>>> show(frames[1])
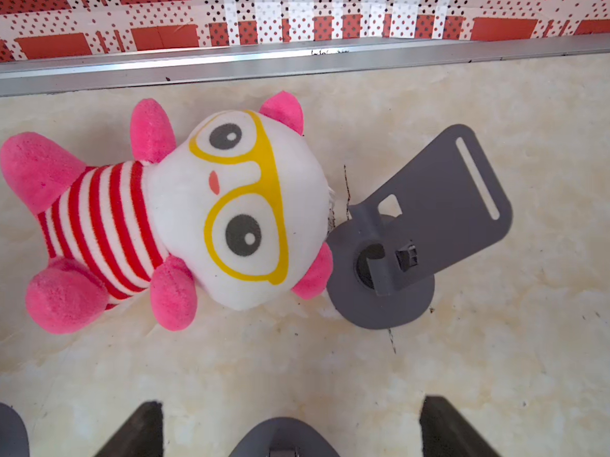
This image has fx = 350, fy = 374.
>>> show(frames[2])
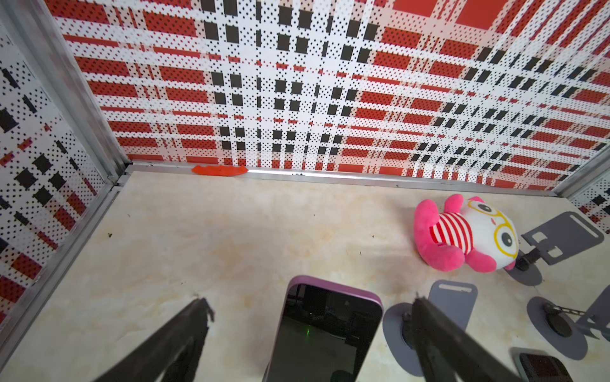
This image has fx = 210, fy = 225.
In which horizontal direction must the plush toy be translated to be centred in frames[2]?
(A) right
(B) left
(B)
